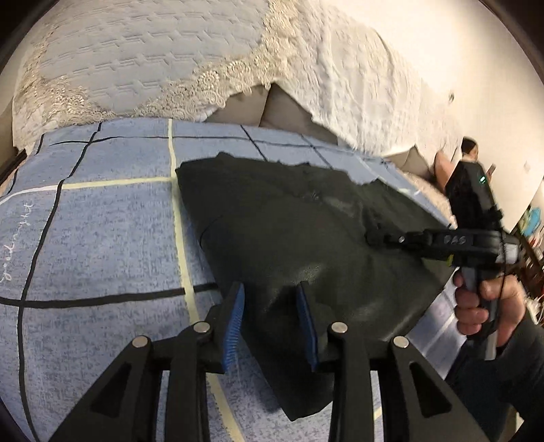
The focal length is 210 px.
Please report how much more distance separates the camera from the point at (359, 266) than from the point at (154, 391). (in m) Just the number.
=> 0.110
Where in the image can you see the blue checked blanket?
=> (102, 238)
0.4m — is the point at (319, 235) closer than that to the camera? (yes/no)
=> yes
Does this frame include the black folded garment? (yes/no)
=> yes
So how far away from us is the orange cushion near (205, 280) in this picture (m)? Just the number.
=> not in this picture
